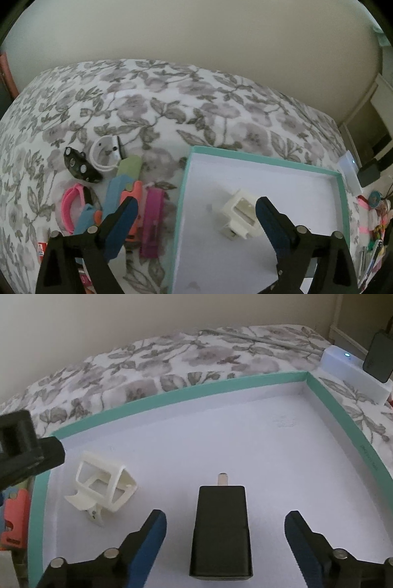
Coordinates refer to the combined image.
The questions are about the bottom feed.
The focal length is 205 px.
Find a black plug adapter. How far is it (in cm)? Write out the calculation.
Location: (221, 531)
Edge pixels: (194, 526), (248, 526)
Apparent span = 248 − 194 = 54 px
Physical span ≈ 2.7 cm
Depth = focal length × physical span / apparent span = 205 × 2.7 / 54 = 10.2 cm
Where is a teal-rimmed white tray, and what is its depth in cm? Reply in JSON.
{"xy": [366, 450], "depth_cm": 14.4}
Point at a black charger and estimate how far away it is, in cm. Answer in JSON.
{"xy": [384, 356], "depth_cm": 17.3}
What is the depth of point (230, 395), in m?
0.196
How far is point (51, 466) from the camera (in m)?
0.084
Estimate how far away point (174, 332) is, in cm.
35.1
